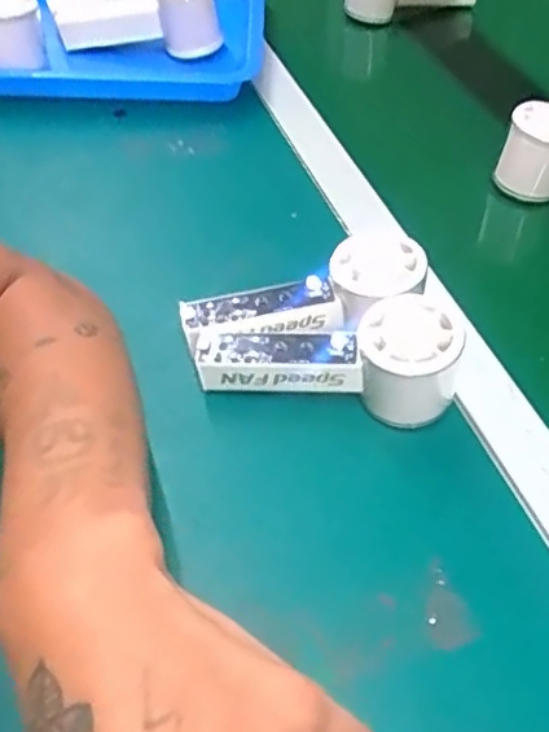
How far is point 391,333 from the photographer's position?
39.6cm

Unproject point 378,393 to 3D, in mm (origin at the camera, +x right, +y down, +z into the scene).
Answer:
(62, 16, 423)

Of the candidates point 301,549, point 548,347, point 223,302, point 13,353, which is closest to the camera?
point 13,353

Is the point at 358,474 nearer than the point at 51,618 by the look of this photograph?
No

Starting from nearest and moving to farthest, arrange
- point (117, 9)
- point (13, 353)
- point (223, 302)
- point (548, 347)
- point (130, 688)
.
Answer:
point (130, 688) → point (13, 353) → point (223, 302) → point (548, 347) → point (117, 9)

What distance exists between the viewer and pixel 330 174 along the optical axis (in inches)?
24.02

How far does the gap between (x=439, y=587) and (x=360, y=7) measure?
68.1 centimetres

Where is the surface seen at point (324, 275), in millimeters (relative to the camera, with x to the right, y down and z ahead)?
(31, -56, 447)

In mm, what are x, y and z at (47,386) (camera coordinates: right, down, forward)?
(-93, 9, 299)

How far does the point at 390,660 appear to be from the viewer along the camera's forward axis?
1.103 feet

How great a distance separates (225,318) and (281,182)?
20.4 cm

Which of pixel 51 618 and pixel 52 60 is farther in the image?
pixel 52 60

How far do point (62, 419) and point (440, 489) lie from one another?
0.715 feet

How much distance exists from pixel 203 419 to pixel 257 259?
121 millimetres

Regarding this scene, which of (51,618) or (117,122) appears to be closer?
(51,618)

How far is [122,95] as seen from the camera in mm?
685

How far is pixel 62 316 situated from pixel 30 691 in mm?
188

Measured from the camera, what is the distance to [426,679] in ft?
1.082

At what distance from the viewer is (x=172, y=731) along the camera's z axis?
0.201 meters

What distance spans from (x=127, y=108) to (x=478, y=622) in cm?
54.5

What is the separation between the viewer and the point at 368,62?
905 millimetres

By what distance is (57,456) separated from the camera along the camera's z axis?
10.36 inches

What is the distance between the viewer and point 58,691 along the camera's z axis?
20.3 centimetres
